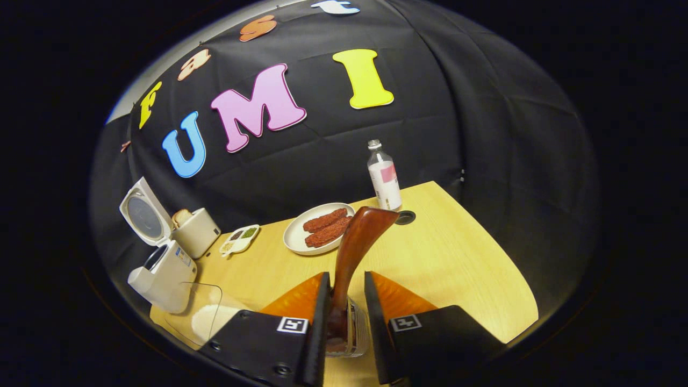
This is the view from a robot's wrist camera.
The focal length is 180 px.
Work out how far the smooth wooden spoon at <357, 242> is from the spot at pixel <278, 109>. [centimetres]
59.6 cm
distance from camera to the smooth wooden spoon at <357, 242>? [centimetres]
10.8 cm
Need the farther of the spot at pixel <208, 219> and the spot at pixel <278, 109> from the camera.
the spot at pixel <208, 219>
If you stretched a string from the spot at pixel <259, 85> straight to the spot at pixel <272, 228>, how long would it be? [centimetres]
59.7 cm
Estimate the camera's range to the spot at pixel <433, 118>. [centimetres]
52.0 cm
Tell me whether the spot at pixel <238, 139> is closer to the camera than the spot at pixel <259, 85>.
no
From the spot at pixel <238, 139>, how far is the spot at pixel <208, 219>? [centimetres]
42.0 cm
